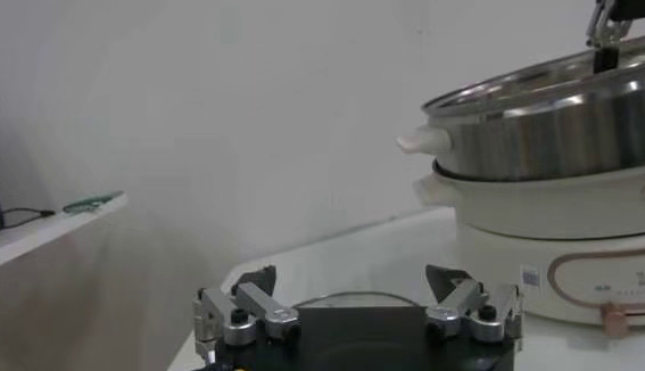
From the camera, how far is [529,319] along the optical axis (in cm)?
35.8

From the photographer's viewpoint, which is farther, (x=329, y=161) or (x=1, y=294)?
(x=1, y=294)

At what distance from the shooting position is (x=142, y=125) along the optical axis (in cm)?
73.8

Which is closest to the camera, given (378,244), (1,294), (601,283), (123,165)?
(601,283)

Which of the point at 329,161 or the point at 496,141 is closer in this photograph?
the point at 496,141

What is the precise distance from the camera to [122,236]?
791mm

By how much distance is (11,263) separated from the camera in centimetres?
82.2

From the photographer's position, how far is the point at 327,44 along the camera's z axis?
0.68 metres

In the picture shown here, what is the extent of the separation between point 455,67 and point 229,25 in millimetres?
421

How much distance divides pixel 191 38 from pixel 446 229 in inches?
22.58

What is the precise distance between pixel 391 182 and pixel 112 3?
0.62 m

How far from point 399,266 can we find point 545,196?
0.28m

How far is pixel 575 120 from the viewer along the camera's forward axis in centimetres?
27.2

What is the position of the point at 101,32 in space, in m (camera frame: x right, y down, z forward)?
(-0.414, -0.287, 0.706)

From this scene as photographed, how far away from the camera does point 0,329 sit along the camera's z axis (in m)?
0.86

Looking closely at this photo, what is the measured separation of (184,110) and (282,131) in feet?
0.63

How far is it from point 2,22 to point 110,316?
2.047 feet

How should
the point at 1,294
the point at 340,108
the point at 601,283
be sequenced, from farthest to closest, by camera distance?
the point at 1,294 → the point at 340,108 → the point at 601,283

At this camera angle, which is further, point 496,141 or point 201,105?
point 201,105

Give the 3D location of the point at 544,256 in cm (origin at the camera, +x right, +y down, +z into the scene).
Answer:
(19.5, 6.2, 32.1)

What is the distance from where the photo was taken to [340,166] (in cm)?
72.7

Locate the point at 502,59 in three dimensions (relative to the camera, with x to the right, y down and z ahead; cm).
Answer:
(32.4, -22.6, 66.0)

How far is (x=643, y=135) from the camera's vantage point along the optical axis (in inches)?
10.13
